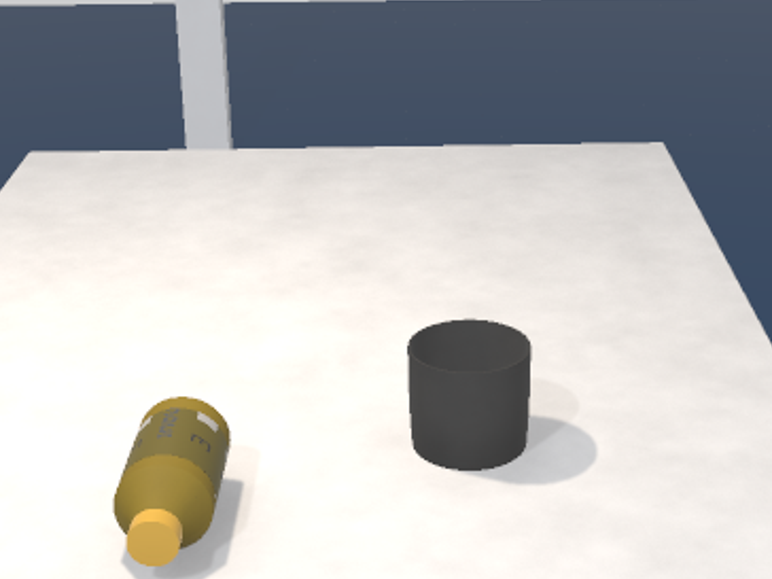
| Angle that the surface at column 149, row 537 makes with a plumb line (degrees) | 0 |
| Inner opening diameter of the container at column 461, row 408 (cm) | 7.8 |
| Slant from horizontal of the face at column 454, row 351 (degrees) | 90 |
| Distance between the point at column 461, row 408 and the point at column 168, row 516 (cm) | 20.3 |
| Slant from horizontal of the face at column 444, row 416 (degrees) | 89 |
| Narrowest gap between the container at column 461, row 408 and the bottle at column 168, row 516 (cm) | 11.9 |
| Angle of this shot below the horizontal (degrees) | 24 |
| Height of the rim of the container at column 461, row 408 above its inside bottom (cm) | 6.5 |
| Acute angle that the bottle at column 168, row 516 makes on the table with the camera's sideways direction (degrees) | 89 |
